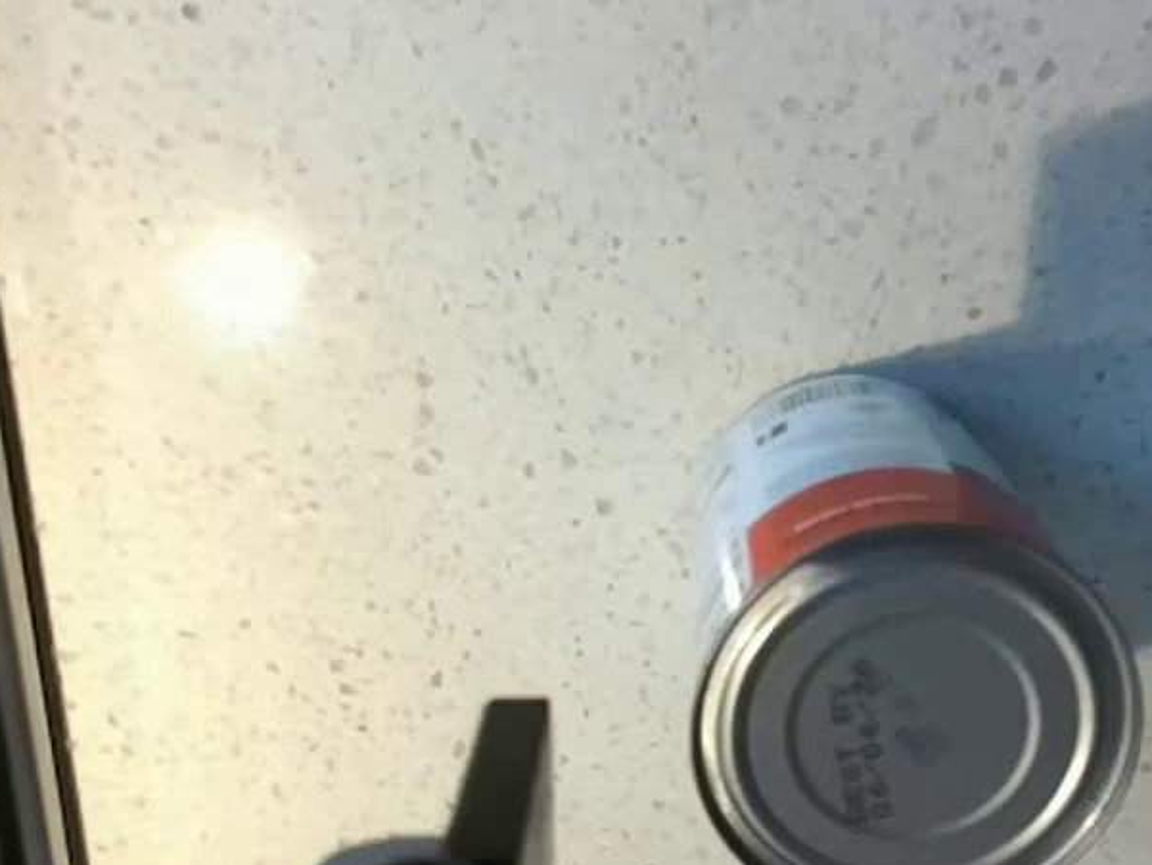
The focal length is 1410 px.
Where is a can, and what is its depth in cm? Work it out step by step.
Pixel: (919, 710)
Opposite edges: (713, 642), (1130, 660)
Size in pixels = √((1130 - 713)² + (660 - 642)²) = 417 px
True size ≈ 6.8 cm
Distance = focal length × true size / size in pixels = 1410 × 6.8 / 417 = 23.0 cm
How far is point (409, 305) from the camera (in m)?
0.318
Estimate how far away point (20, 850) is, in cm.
34.6
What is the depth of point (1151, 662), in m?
0.349
